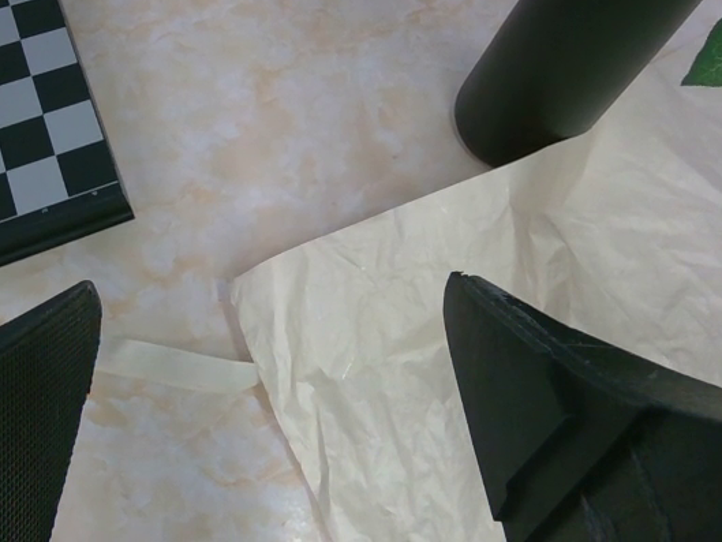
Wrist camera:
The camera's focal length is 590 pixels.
> Measure how far the paper at column 662, row 228 is from the gripper's fingertips.
A. 42.2 cm
B. 73.3 cm
C. 127.3 cm
D. 221.2 cm
A
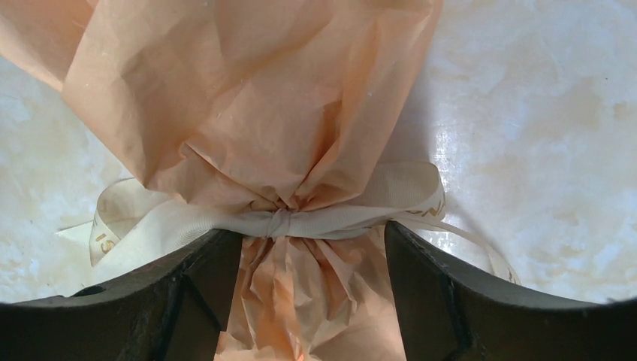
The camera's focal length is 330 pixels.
> Measure how far the cream ribbon at column 129, row 210 is from the gripper's fingertips.
A. 11.4 cm
B. 5.6 cm
A
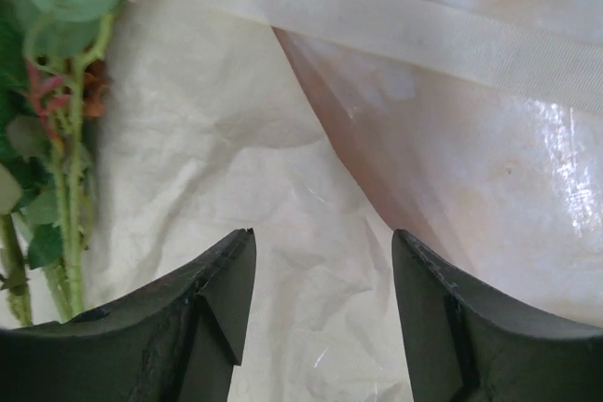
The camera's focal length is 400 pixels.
> Measure how far the bouquet at column 27, row 6 is from the gripper's fingertips.
A. 25.3 cm
B. 14.1 cm
C. 7.9 cm
B
